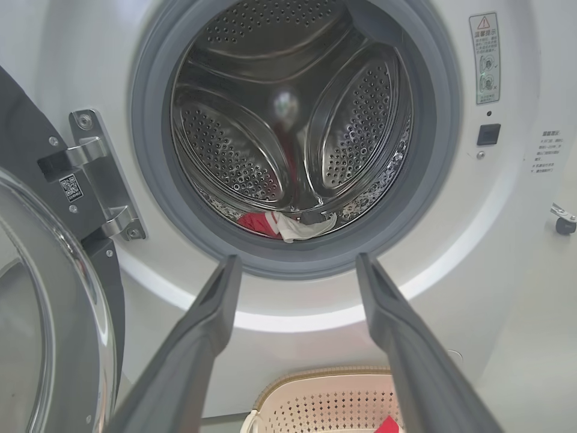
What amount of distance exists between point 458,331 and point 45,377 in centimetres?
44.9

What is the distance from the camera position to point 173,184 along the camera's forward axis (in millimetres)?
296

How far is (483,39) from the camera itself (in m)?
0.24

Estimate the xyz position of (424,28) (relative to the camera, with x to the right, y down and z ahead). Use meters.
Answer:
(0.110, -0.152, 0.232)

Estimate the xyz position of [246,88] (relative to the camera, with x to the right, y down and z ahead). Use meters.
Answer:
(-0.044, -0.131, 0.302)

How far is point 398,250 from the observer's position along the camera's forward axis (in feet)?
1.14

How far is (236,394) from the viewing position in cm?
43.7

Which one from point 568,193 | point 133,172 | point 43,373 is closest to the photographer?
point 43,373

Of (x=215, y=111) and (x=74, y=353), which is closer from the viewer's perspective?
(x=74, y=353)

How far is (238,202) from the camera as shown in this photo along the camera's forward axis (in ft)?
1.21

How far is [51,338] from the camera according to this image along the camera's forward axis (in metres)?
0.20

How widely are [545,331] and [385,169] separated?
0.55 m

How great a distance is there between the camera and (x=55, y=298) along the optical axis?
0.638 ft

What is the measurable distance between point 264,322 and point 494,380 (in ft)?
1.43

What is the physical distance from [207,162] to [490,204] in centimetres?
31.6

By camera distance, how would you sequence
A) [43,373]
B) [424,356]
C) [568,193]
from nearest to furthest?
[424,356], [43,373], [568,193]

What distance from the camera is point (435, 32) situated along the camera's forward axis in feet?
0.77

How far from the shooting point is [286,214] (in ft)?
1.26

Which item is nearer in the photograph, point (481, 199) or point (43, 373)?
point (43, 373)

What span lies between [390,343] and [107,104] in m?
0.29

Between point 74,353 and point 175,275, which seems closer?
point 74,353

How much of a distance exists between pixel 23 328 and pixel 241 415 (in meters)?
0.38

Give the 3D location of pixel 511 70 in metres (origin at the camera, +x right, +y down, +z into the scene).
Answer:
(0.199, -0.130, 0.253)
